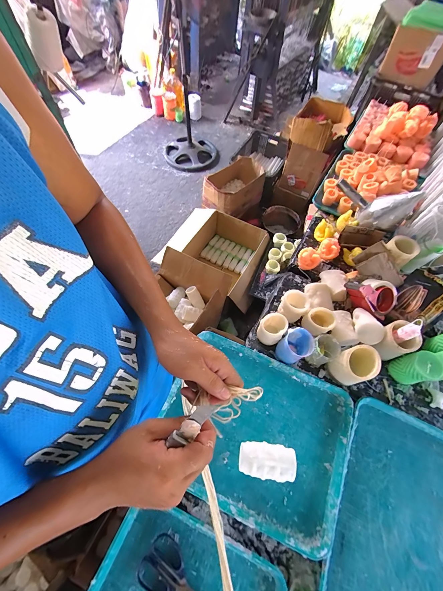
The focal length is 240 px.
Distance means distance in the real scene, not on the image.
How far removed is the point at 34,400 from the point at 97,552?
1054 mm

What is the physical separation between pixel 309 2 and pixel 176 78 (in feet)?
3.553

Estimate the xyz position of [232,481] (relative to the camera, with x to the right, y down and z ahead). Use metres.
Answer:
(0.024, 0.416, 0.544)

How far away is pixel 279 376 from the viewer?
0.656 meters

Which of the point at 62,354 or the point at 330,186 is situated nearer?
the point at 62,354

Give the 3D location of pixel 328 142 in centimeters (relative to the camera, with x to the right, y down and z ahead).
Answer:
(64.8, -92.6, 147.9)

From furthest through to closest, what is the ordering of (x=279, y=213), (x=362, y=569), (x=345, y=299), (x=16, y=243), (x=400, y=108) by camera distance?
(x=279, y=213), (x=400, y=108), (x=345, y=299), (x=362, y=569), (x=16, y=243)

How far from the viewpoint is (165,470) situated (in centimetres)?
24.0

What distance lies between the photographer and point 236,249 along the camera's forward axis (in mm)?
1608

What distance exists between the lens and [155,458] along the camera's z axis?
24.8cm

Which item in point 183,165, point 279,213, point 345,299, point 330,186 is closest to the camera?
point 345,299

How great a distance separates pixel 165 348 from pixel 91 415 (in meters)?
0.114

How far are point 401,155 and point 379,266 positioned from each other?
70.2 centimetres

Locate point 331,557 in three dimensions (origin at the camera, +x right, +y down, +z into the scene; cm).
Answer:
(22.3, 53.1, 49.4)

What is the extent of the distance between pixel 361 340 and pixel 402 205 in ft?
1.450

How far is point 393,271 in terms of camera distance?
2.526ft

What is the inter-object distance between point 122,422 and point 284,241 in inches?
50.13

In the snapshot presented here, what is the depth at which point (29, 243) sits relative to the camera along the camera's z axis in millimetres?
206

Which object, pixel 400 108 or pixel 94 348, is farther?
pixel 400 108

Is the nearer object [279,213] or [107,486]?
[107,486]

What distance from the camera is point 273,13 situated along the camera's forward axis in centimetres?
155.1

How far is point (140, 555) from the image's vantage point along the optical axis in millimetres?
479

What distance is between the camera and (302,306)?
0.702 meters
